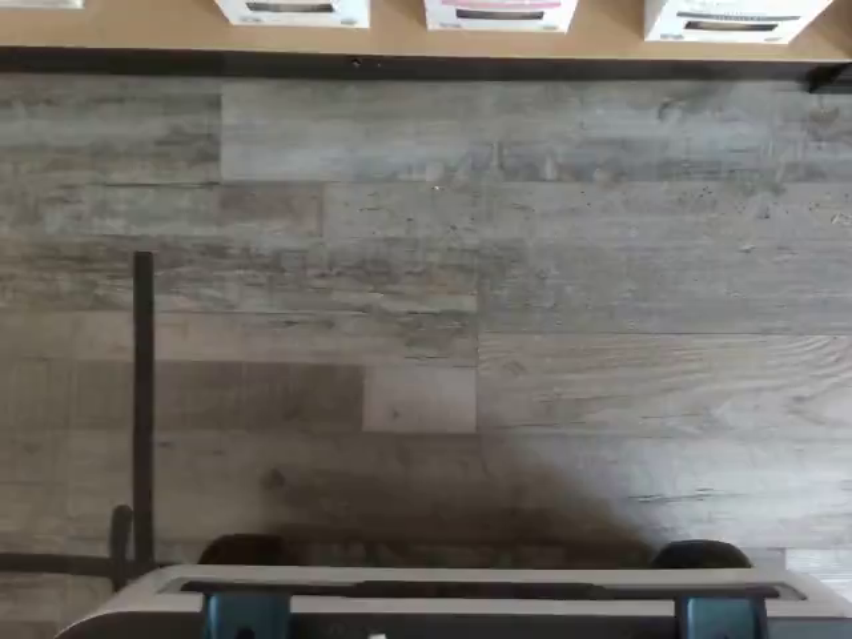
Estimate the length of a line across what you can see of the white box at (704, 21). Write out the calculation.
Physical span ≈ 12.4 cm
Edge pixels: (646, 21), (810, 21)
Span in the image = 810 - 646 = 164 px
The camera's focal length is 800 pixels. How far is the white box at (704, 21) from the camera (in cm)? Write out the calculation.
Distance = focal length * physical span / span in the image = 800 * 12.4 / 164 = 60.5 cm
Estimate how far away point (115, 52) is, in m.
0.720
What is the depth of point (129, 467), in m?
0.770
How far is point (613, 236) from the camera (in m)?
0.756
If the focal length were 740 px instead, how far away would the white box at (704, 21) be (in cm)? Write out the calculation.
Distance = focal length * physical span / span in the image = 740 * 12.4 / 164 = 56.0 cm
